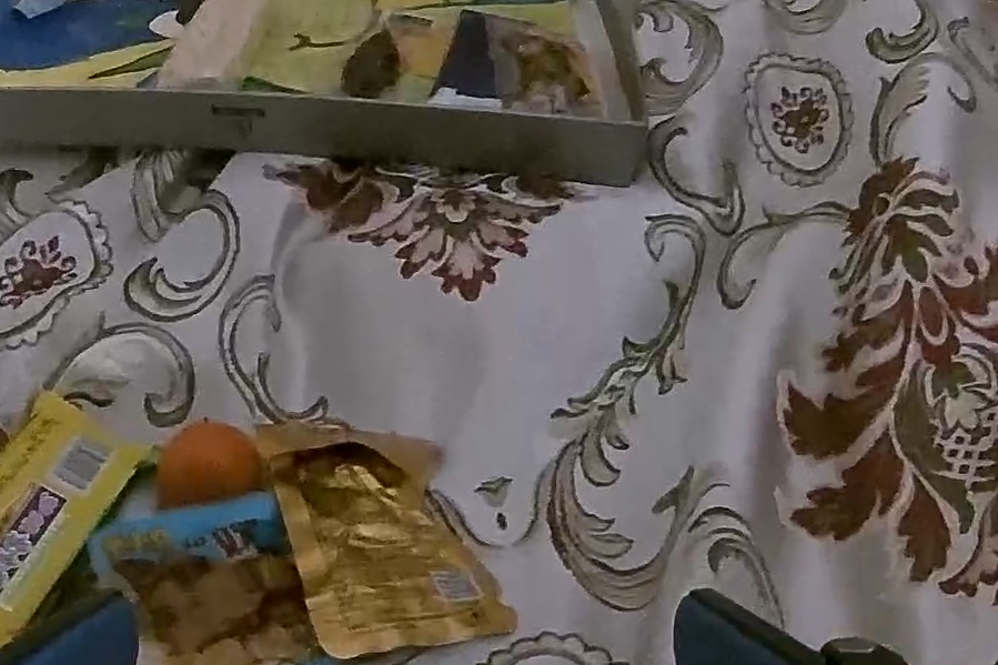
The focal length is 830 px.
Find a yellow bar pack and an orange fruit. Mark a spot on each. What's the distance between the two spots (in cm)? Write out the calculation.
Yellow bar pack: at (8, 532), depth: about 25.8 cm
Orange fruit: at (207, 462), depth: about 27.9 cm
Difference across the image: about 7.1 cm
Depth difference = 27.9 - 25.8 = 2.1 cm
Distance = sqrt(difference across the image^2 + depth difference^2) = sqrt(7.1^2 + 2.1^2) = 7.4 cm
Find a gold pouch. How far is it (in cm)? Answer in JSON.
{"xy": [396, 553], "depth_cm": 26.0}
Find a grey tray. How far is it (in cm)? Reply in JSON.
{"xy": [284, 131], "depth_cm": 35.7}
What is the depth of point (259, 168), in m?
0.358
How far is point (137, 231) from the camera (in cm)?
35.8
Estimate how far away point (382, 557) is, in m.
0.256
